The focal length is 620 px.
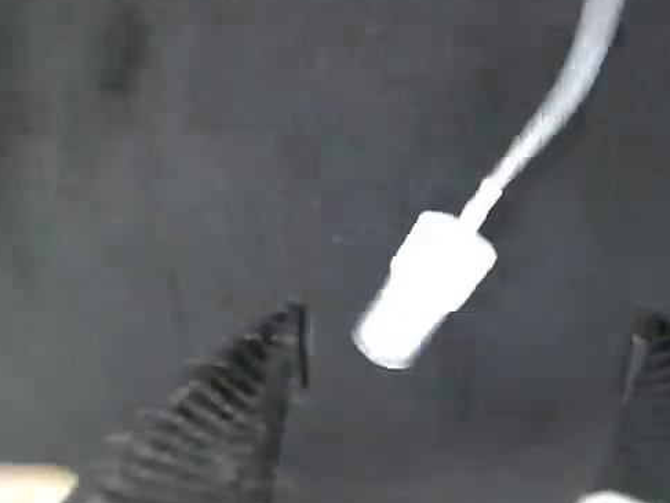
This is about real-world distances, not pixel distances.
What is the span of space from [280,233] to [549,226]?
3.00 inches

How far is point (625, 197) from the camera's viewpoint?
172 millimetres

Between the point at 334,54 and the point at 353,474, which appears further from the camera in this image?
the point at 353,474

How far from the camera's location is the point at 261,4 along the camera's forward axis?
152 mm

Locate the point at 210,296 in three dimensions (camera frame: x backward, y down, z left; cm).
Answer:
(-18.5, 1.3, 3.6)

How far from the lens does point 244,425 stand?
98mm

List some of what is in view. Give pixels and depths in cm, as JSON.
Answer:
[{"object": "tube", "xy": [423, 287], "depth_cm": 18.2}]

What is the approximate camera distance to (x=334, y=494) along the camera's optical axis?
214 millimetres

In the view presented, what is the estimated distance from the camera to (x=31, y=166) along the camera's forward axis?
16.9 cm

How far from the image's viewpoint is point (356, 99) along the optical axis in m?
0.16

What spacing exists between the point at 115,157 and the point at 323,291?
68 mm

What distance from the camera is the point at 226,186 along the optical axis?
17.1cm

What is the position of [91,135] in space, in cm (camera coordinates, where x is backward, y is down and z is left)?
(-16.6, -3.0, 6.4)

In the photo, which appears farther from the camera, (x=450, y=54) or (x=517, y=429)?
(x=517, y=429)

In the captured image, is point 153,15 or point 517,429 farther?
point 517,429

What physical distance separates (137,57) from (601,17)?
0.382 ft

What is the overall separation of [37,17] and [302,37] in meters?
0.06

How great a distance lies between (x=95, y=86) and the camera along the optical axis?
0.16 meters
